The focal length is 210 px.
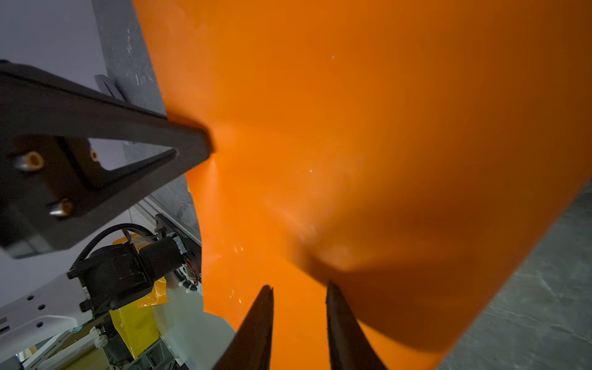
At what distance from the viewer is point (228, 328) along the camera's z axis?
1.268 ft

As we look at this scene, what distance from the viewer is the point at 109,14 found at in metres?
0.38

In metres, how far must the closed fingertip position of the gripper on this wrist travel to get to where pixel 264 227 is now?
0.04

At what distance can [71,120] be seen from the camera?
7.8 centimetres

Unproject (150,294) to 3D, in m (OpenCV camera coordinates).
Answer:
(-0.355, 0.260, 0.492)

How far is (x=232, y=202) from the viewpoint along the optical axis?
0.405 feet

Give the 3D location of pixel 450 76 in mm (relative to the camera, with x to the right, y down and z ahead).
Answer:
(37, -23, 51)

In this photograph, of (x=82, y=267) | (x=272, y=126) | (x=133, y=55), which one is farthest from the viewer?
(x=133, y=55)

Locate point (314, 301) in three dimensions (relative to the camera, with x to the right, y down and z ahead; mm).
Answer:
(8, 61, 110)

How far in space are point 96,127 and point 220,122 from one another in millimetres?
47

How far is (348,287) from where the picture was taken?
9.0cm

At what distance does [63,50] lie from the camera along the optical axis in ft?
1.36

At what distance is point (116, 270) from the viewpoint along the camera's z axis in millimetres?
314

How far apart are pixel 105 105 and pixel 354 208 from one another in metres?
0.11

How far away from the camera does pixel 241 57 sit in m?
0.08

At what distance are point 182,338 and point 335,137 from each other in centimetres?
75.2

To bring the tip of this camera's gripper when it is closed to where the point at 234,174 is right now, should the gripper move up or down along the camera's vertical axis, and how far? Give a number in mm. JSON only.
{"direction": "up", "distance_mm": 52}

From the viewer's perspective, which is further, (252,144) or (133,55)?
(133,55)

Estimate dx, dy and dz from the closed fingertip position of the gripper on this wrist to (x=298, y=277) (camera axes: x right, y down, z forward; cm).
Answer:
(0.1, -0.1, 1.5)

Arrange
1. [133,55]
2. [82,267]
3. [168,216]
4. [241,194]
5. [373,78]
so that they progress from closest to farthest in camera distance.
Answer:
[373,78], [241,194], [82,267], [133,55], [168,216]

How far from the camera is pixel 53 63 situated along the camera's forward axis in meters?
0.41

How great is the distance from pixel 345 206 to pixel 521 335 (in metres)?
0.15

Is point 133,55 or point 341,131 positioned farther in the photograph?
point 133,55

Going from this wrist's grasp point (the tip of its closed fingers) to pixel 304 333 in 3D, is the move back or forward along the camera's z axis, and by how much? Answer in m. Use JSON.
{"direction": "forward", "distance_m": 0.034}

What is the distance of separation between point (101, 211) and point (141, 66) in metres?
0.36

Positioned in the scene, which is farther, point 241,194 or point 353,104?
point 241,194

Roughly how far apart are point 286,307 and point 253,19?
0.451 feet
